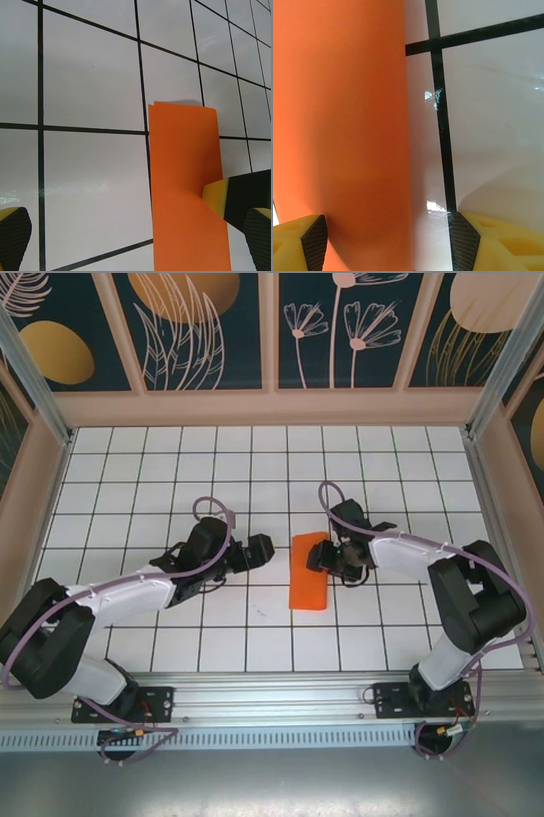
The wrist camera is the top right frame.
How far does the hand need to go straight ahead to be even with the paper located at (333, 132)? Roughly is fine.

It's 2 cm.

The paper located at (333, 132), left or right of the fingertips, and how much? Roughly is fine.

2 cm left, more or less.

